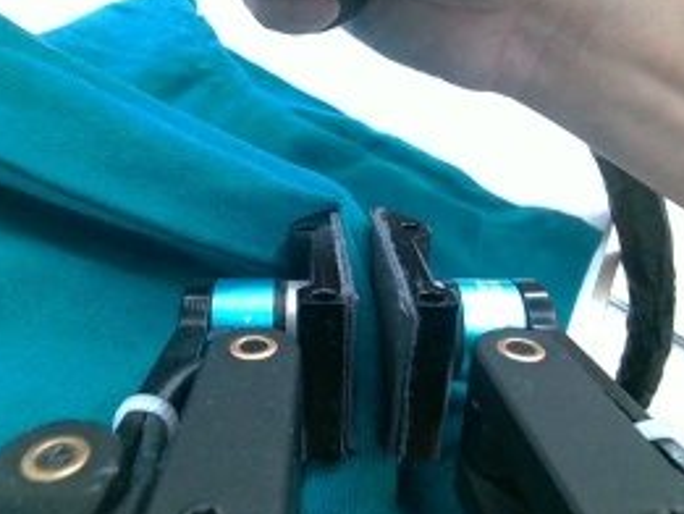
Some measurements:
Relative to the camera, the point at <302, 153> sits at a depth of 19.0cm.
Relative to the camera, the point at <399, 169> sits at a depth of 19.2cm.
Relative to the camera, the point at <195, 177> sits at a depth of 12.4cm.
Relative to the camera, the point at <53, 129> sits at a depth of 12.3cm.
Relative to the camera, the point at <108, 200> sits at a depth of 12.0cm.
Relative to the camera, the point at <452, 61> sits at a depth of 17.6cm.
